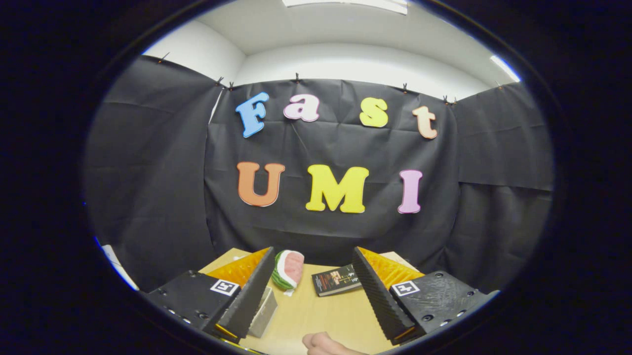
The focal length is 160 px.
The distance between the camera and the watermelon slice near (289, 268) comes out to 607 mm.
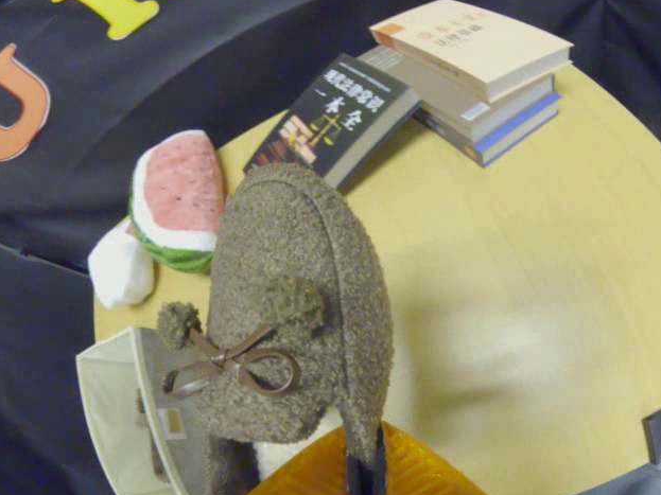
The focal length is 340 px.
The distance between the camera and the watermelon-slice plush toy near (174, 200) comes out to 479 mm.
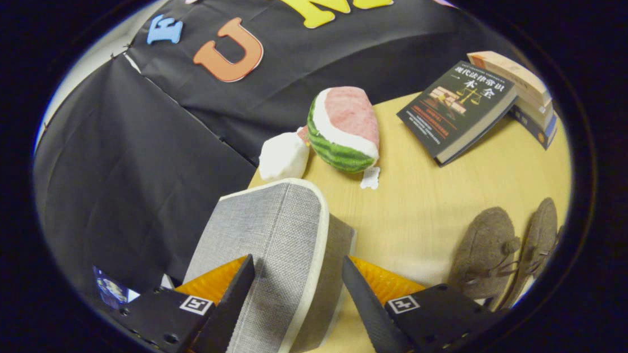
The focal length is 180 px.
The distance between the camera and the spot at pixel (418, 79) comes out to 465 mm.
